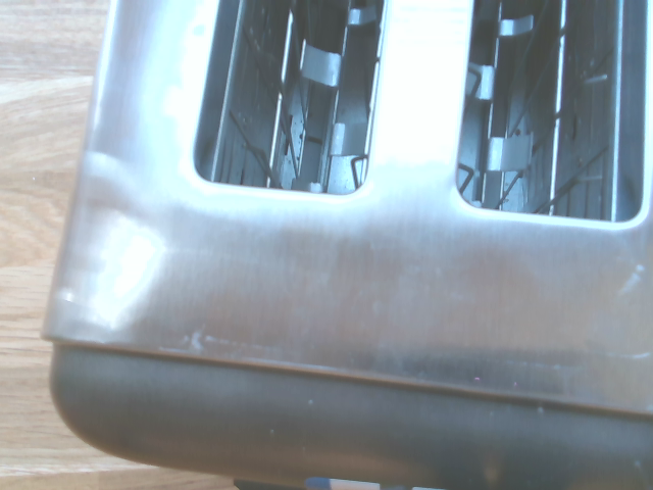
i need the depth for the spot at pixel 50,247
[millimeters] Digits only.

303

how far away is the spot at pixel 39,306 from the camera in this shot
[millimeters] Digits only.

298

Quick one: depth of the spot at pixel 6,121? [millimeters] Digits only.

316

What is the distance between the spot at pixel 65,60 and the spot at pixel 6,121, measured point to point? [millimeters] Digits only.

43

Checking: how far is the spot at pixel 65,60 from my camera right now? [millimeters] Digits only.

320

